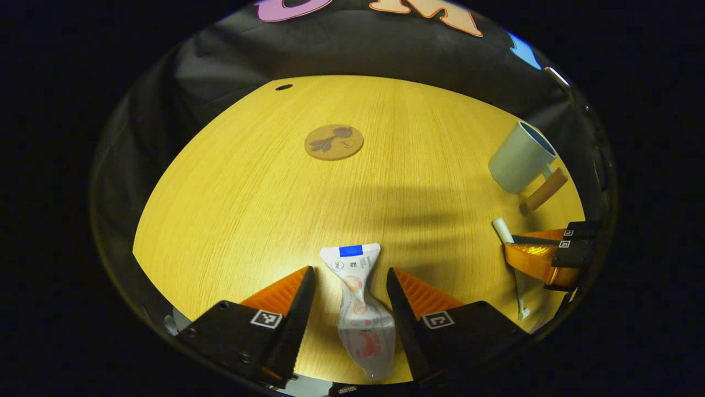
(1) Which is closer to the camera if you compare the point at (466, 103) and the coaster at (334, 142)?
Solution: The coaster at (334, 142).
(2) how far away is the point at (384, 92) from the camera in this shot
Measure in centimeters.
Solution: 35.8 centimeters.
(3) How far back from the lens is the desktop at (248, 187)? Measure in centimeters.
Solution: 20.4 centimeters.
(4) How far is the coaster at (334, 142) to the desktop at (248, 187)? Measure in centimeters.
Solution: 14.0 centimeters.
